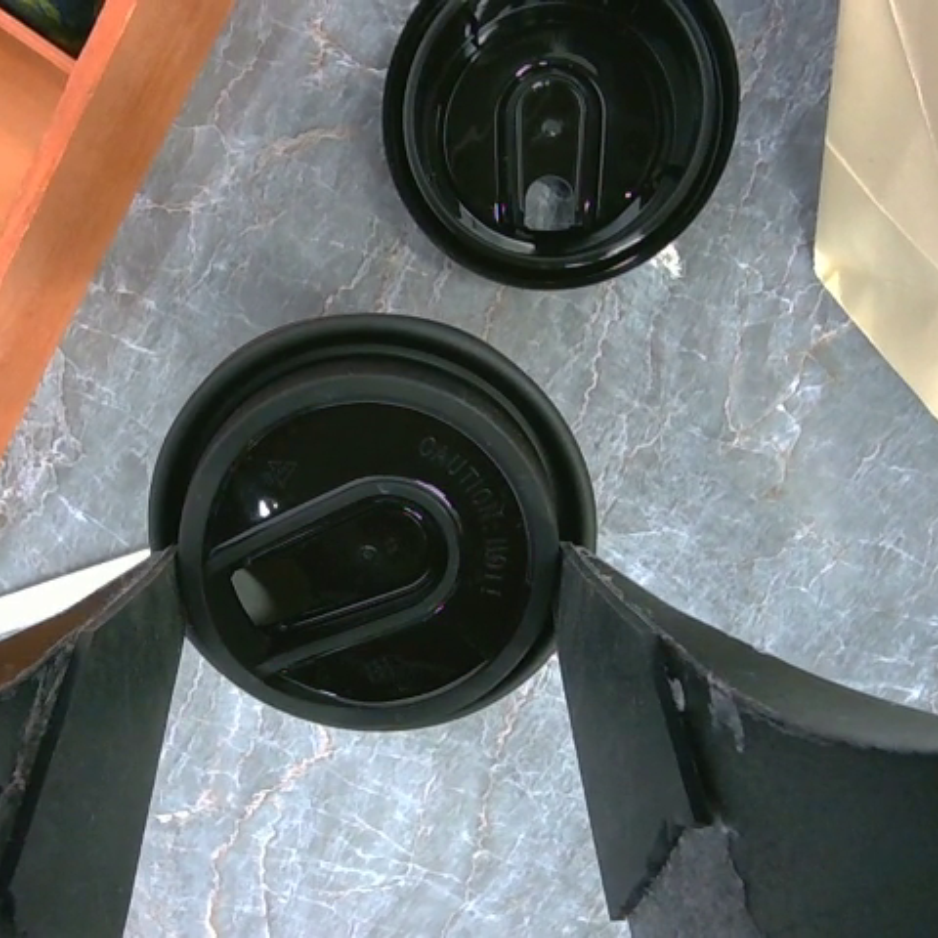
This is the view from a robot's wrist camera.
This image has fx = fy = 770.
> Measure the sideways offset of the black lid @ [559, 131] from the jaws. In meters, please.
right: 0.052 m
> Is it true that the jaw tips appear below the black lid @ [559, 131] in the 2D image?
yes
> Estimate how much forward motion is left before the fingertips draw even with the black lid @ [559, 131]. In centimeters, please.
12.7 cm
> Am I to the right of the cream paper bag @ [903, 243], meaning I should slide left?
no
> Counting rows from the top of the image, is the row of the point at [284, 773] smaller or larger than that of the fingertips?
larger
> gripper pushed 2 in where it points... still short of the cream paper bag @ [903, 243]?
yes
